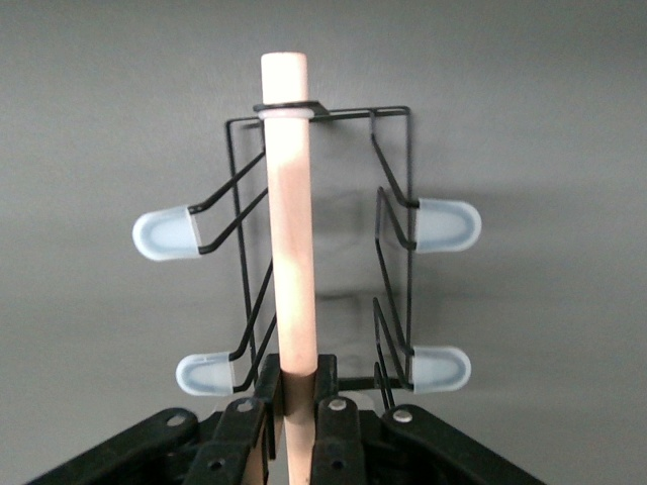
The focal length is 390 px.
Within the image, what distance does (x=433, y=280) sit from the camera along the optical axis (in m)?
0.322

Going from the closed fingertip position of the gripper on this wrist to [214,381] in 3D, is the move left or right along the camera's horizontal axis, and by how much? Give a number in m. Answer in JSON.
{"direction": "left", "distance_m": 0.038}

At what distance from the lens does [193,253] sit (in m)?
0.156

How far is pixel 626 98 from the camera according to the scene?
27.8cm

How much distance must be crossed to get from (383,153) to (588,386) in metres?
0.265

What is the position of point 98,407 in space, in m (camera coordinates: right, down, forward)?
(-0.225, 0.159, 0.384)

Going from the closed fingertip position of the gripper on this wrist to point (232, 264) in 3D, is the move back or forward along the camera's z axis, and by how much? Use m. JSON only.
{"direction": "forward", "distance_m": 0.171}

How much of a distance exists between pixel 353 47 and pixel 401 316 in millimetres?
215

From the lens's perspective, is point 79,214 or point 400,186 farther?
point 79,214

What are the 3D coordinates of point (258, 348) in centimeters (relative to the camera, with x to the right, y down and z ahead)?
(-6.1, 9.1, 35.0)

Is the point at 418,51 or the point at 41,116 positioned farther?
the point at 41,116

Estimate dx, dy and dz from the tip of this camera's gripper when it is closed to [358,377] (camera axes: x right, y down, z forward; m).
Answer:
(0.039, 0.054, 0.185)

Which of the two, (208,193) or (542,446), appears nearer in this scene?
(208,193)

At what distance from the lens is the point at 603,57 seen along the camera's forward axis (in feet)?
0.897

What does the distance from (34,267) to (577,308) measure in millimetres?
473

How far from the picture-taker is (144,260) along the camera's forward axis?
34.2 centimetres

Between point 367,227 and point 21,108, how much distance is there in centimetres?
30.0

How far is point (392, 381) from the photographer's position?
342mm

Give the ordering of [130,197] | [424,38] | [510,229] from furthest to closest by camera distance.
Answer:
[130,197], [510,229], [424,38]

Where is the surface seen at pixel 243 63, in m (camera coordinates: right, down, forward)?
(-0.063, -0.140, 0.296)

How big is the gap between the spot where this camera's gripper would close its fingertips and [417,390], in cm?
4.9

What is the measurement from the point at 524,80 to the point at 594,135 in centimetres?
6.7

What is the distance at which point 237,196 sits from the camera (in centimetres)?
31.9

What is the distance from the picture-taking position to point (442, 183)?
11.94 inches

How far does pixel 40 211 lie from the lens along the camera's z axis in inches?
13.37

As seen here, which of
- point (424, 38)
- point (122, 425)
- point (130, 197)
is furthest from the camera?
point (122, 425)

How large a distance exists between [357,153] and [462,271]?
0.419 ft
